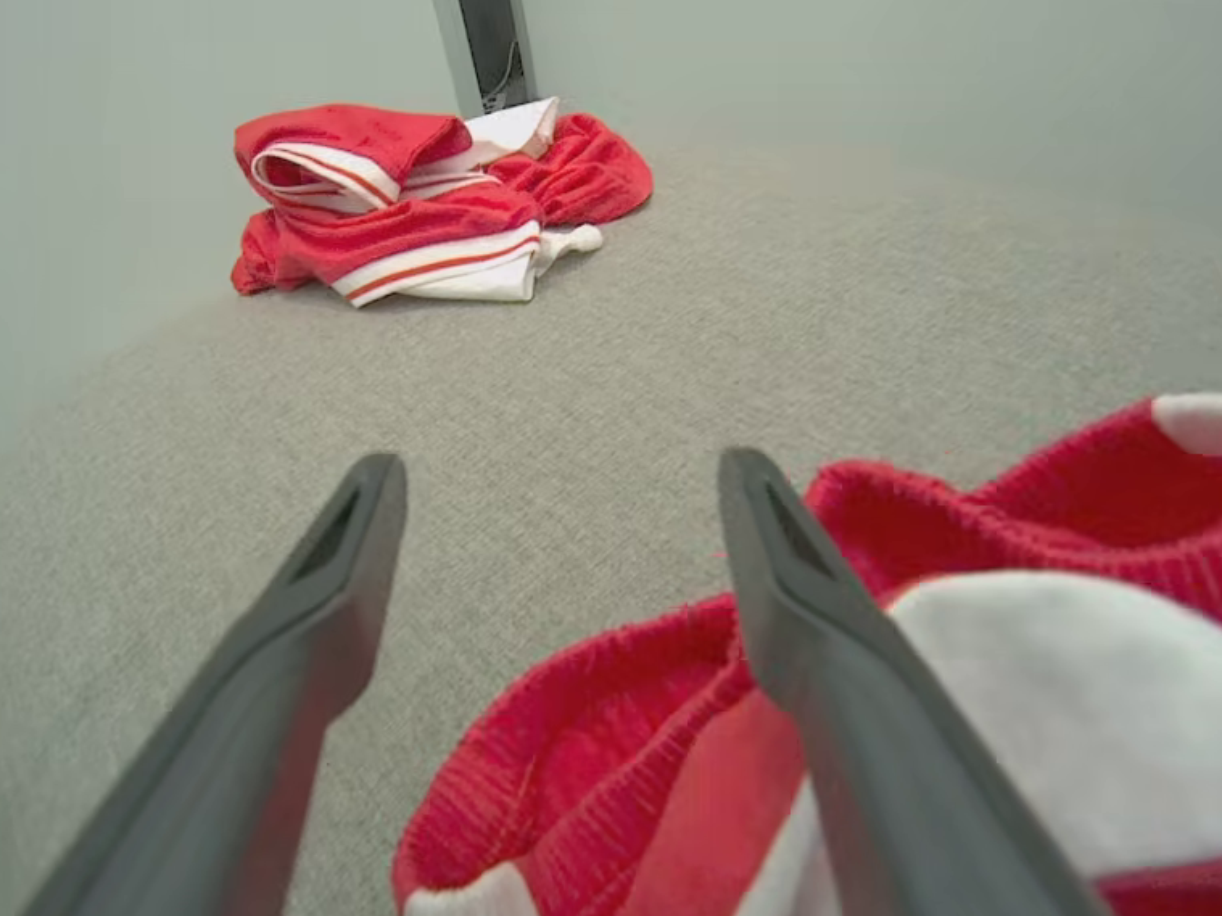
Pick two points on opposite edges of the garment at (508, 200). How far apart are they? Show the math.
Real span: about 19.7 cm
Opposite edges: (269, 208), (645, 197)
Span in pixels = sqrt((645 - 269)^2 + (208 - 197)^2) = 376 px
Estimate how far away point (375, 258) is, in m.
0.37
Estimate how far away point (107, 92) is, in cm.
69.8
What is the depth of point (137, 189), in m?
0.75
